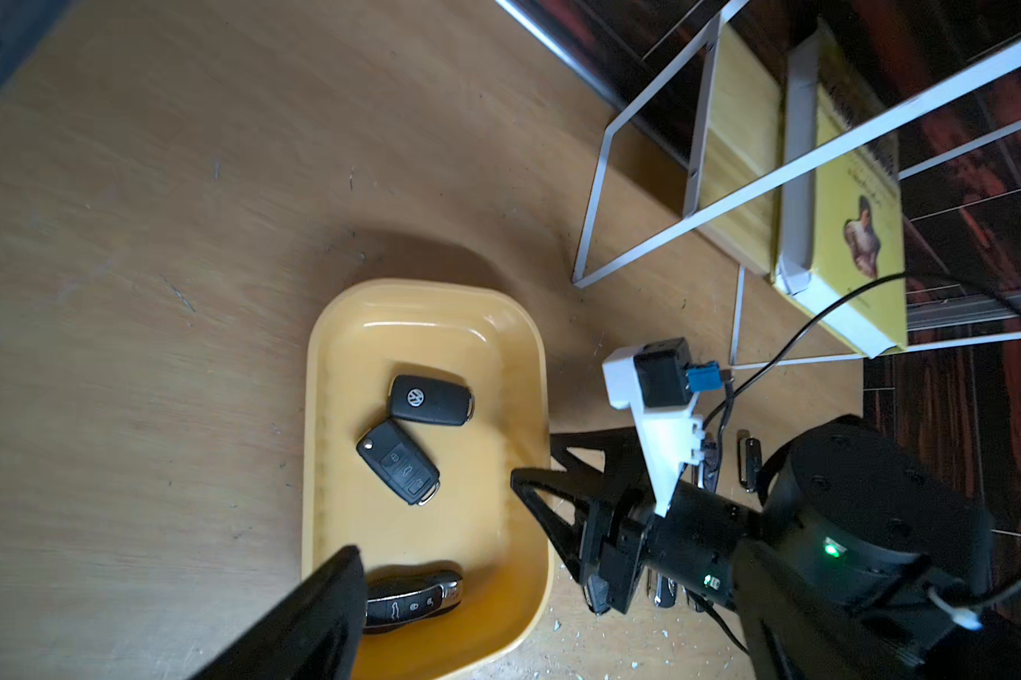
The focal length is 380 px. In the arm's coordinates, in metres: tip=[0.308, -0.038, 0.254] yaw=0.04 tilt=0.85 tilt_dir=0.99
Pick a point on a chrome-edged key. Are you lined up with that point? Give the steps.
Chrome-edged key: at (410, 596)
Spot straight below the gripper: (374, 471)
Gap right in the picture ≈ 0.031 m
Gap up in the picture ≈ -0.085 m
Picture right, in the arm's axes = (cos(yaw), sin(yaw)) = (cos(0.04), sin(0.04)) = (0.999, 0.040)
Picture up, in the arm's axes = (-sin(yaw), cos(yaw)) = (-0.040, 0.999)
Move = gap right × picture right + gap up × picture up = 0.031 × (0.999, 0.040) + (-0.085) × (-0.040, 0.999) = (0.034, -0.084) m
Target = tip + move = (0.308, -0.038) + (0.034, -0.084) = (0.342, -0.122) m
Distance to move = √(0.034² + (-0.084)²) = 0.091 m
Lined up (within 0.02 m)? 0.091 ≥ 0.02, so no
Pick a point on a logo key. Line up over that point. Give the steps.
Logo key: at (430, 399)
Spot straight below the gripper: (374, 471)
Gap right in the picture ≈ 0.038 m
Gap up in the picture ≈ 0.050 m
Picture right, in the arm's axes = (cos(yaw), sin(yaw)) = (cos(0.04), sin(0.04)) = (0.999, 0.040)
Picture up, in the arm's axes = (-sin(yaw), cos(yaw)) = (-0.040, 0.999)
Move = gap right × picture right + gap up × picture up = 0.038 × (0.999, 0.040) + 0.050 × (-0.040, 0.999) = (0.036, 0.051) m
Target = tip + move = (0.308, -0.038) + (0.036, 0.051) = (0.344, 0.013) m
Distance to move = √(0.036² + 0.051²) = 0.062 m
Lined up before the move (within 0.02 m)? 0.062 ≥ 0.02, so no
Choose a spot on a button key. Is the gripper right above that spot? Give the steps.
Button key: at (398, 460)
Spot straight below the gripper: (374, 471)
Gap right in the picture ≈ 0.017 m
Gap up in the picture ≈ 0.006 m
Picture right, in the arm's axes = (cos(yaw), sin(yaw)) = (cos(0.04), sin(0.04)) = (0.999, 0.040)
Picture up, in the arm's axes = (-sin(yaw), cos(yaw)) = (-0.040, 0.999)
Move = gap right × picture right + gap up × picture up = 0.017 × (0.999, 0.040) + 0.006 × (-0.040, 0.999) = (0.017, 0.007) m
Target = tip + move = (0.308, -0.038) + (0.017, 0.007) = (0.325, -0.031) m
Distance to move = √(0.017² + 0.007²) = 0.018 m
Lined up (within 0.02 m)? 0.018 < 0.02, so yes
